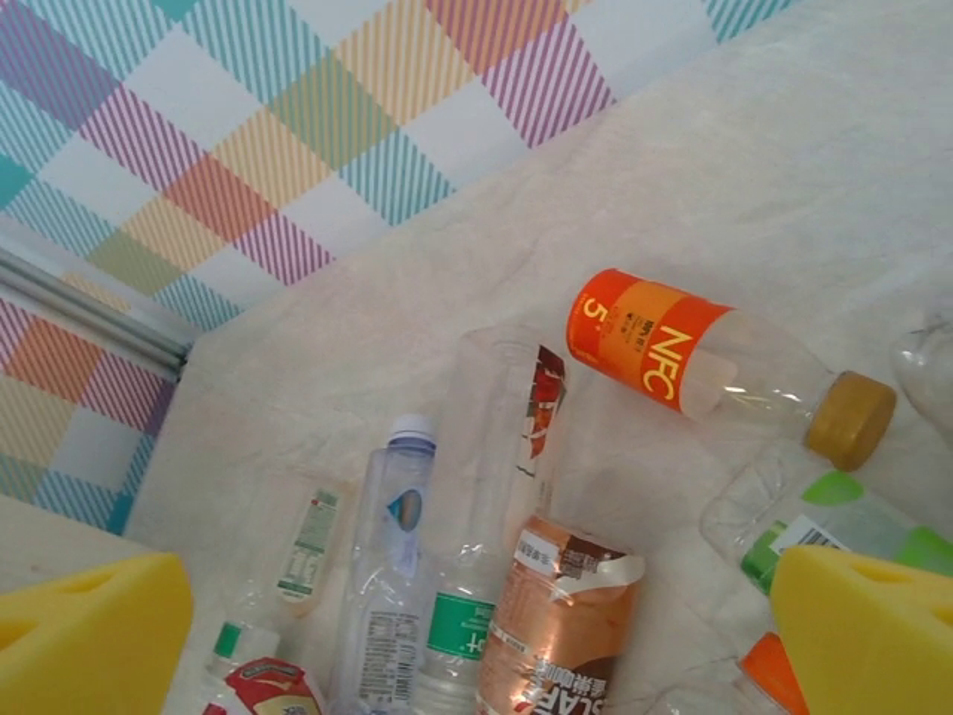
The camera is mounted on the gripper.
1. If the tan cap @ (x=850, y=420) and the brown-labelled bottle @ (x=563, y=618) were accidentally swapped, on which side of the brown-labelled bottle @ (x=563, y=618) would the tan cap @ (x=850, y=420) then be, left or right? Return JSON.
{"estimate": "left"}
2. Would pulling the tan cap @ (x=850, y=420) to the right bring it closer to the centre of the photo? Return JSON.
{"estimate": "no"}
